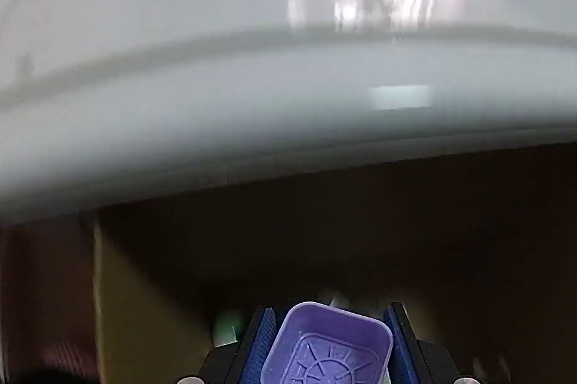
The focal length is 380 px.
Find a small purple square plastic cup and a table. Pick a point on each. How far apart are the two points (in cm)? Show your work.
Small purple square plastic cup: pixel (328, 371), depth ≈ 9.4 cm
Table: pixel (266, 82), depth ≈ 16.6 cm
Offset in the image plane ≈ 10.7 cm
Depth offset = 16.6 − 9.4 = 7.2 cm
Straight-line distance = √(offset in the image plane² + depth offset²) = √(10.7² + 7.2²) = 12.9 cm
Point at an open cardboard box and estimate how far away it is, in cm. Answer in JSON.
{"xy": [154, 318], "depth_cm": 25.0}
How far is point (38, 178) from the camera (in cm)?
13.9
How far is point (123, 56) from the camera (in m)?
0.174
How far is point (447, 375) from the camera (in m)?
0.083
